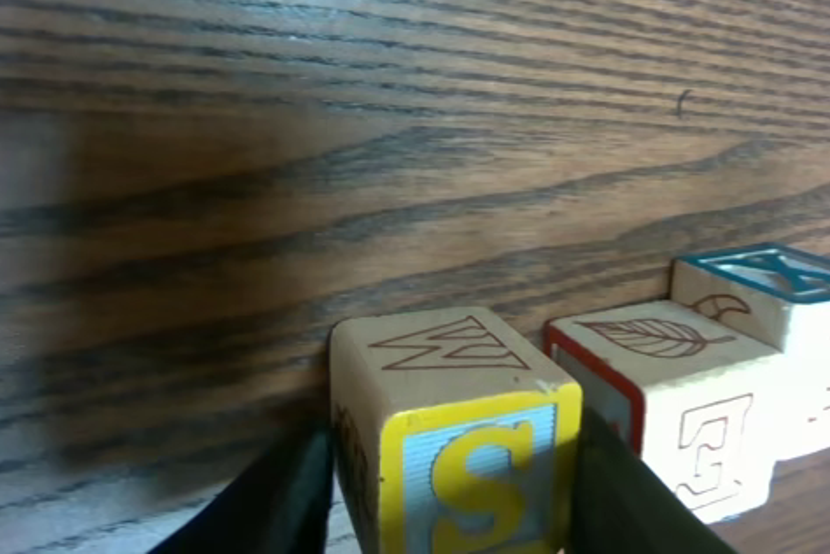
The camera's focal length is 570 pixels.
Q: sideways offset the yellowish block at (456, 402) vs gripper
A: right 3 millimeters
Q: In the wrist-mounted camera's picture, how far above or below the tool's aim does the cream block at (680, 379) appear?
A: up 13 millimeters
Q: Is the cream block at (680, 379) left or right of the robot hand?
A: right
